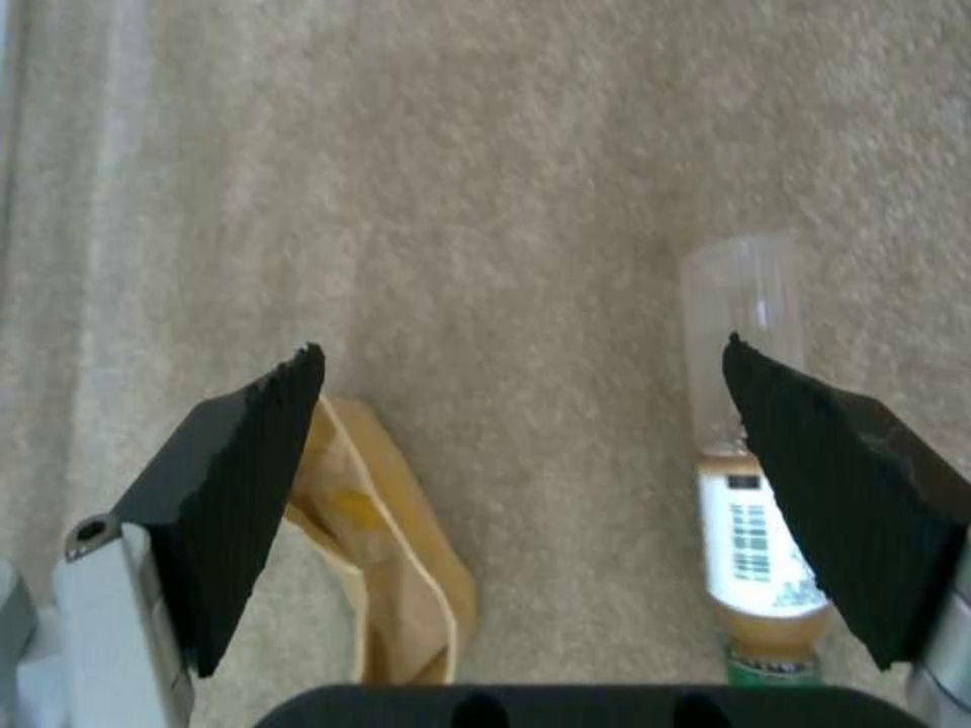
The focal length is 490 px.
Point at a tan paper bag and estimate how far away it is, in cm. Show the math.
Position in the image: (393, 566)
Edge pixels: (328, 563), (436, 516)
Apparent span = √((436 − 328)² + (563 − 516)²) = 118 px
Real span ≈ 6.9 cm
Depth = focal length × real span / apparent span = 490 × 6.9 / 118 = 28.7 cm
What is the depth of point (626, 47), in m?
0.310
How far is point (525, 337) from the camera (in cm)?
32.6
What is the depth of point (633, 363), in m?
0.300
